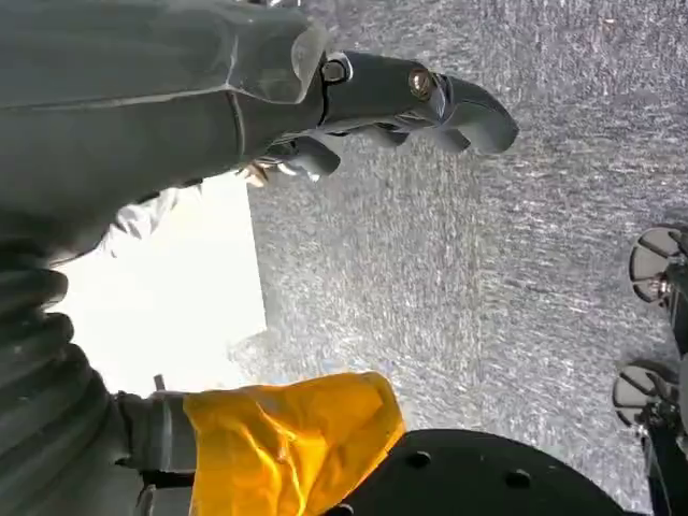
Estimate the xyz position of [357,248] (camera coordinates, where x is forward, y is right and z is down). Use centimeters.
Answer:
(101.6, 3.2, -2.0)

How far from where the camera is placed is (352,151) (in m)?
0.948

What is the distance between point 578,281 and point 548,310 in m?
0.073

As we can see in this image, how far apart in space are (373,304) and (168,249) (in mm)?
610

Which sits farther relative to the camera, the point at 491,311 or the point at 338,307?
the point at 338,307

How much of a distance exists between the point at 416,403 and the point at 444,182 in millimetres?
489

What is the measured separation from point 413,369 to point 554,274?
16.15 inches

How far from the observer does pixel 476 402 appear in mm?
839

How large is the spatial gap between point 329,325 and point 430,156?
553mm

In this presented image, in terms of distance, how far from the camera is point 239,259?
142.6 centimetres

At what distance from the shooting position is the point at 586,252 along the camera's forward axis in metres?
0.599

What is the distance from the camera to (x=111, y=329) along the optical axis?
1259 millimetres

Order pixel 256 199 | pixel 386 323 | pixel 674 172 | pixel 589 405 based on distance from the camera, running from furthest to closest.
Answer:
pixel 256 199 > pixel 386 323 > pixel 589 405 > pixel 674 172

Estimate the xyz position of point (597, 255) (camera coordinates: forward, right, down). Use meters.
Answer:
(0.588, 0.342, -0.004)

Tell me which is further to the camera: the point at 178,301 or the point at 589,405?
the point at 178,301

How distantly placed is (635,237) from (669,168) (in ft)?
0.301

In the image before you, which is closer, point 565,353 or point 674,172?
point 674,172

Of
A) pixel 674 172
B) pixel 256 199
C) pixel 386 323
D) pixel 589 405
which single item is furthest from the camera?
pixel 256 199

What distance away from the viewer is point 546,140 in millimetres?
605

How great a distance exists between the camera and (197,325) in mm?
1415

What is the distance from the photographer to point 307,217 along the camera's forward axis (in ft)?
3.737

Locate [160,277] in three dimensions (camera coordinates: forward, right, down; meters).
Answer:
(1.296, -0.489, 0.054)

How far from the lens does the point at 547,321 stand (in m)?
0.678
